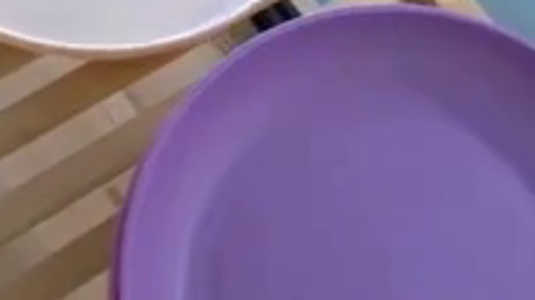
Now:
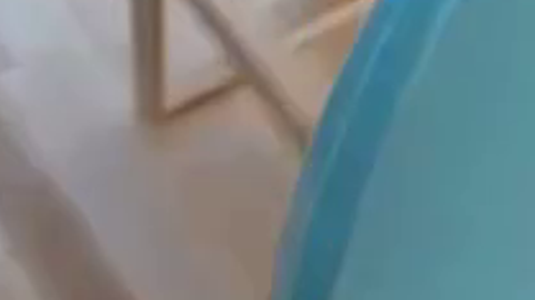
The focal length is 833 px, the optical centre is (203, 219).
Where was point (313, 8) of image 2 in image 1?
out of view
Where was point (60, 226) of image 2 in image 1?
out of view
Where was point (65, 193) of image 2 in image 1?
out of view
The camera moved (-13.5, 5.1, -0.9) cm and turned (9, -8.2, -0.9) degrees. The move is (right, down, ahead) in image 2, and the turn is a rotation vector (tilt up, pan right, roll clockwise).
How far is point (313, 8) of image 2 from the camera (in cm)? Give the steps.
In image 1: out of view, so can't triangulate
Depth by eye ~ 34.0 cm
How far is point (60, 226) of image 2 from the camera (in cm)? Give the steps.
In image 1: out of view, so can't triangulate
Depth by eye ~ 47.6 cm
